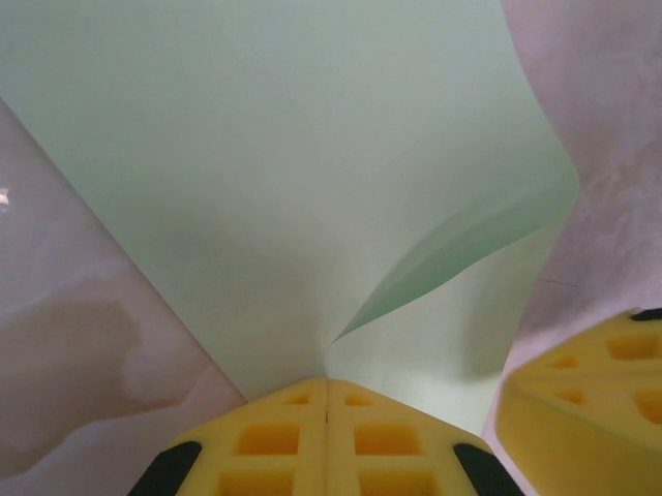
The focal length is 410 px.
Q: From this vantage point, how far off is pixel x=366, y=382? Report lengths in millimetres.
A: 100
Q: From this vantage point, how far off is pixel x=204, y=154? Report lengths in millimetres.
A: 71
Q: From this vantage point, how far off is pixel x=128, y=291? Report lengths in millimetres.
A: 70
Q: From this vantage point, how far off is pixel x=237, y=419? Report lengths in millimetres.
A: 71
